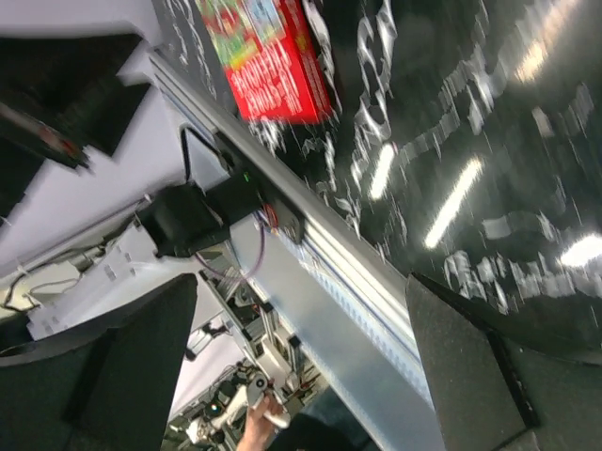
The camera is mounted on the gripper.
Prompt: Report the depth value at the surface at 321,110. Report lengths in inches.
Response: 11 in

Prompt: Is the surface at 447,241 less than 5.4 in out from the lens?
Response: no

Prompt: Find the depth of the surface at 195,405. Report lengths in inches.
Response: 116 in

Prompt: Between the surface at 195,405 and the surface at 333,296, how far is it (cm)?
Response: 293 cm

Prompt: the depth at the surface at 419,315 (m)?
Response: 0.13 m

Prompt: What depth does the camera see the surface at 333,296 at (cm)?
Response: 51 cm

